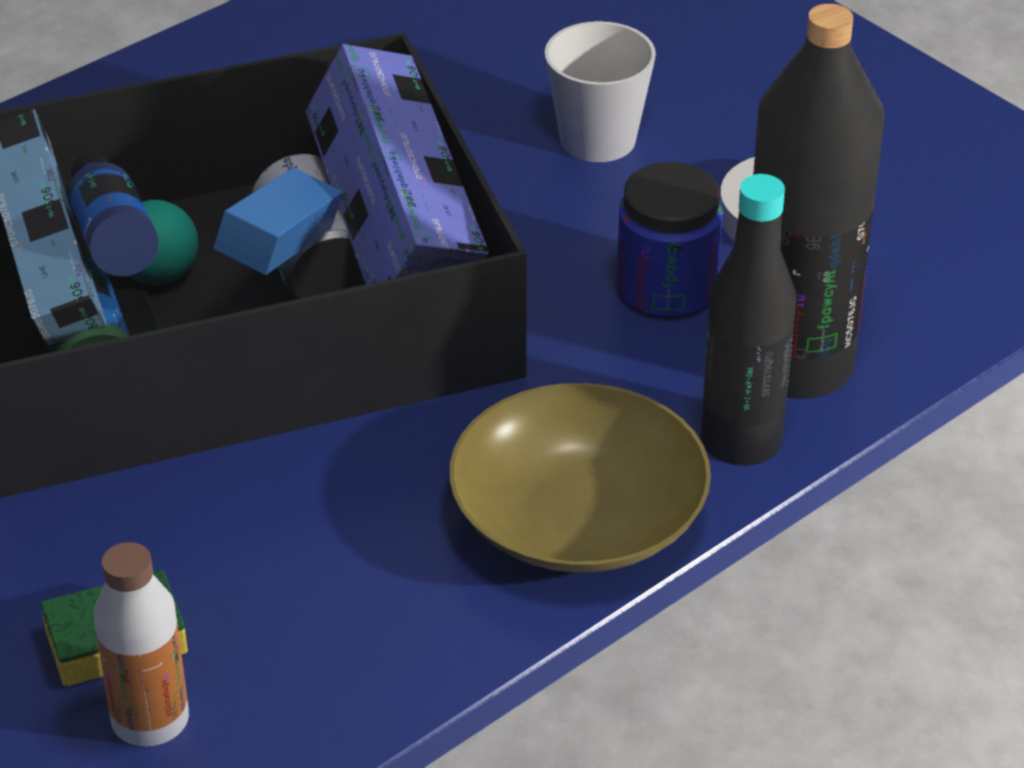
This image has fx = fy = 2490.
how far away is the bottle at column 823, row 193 from the camera in this shot
about 1.74 meters
how far away is the block at column 278, row 220 from the camera in this shot
about 1.80 meters
how far away is the cup at column 599, row 87 from the camera in this shot
about 2.02 meters
how far away is the spot at pixel column 698, row 580 from the camera in this shot
about 1.76 meters
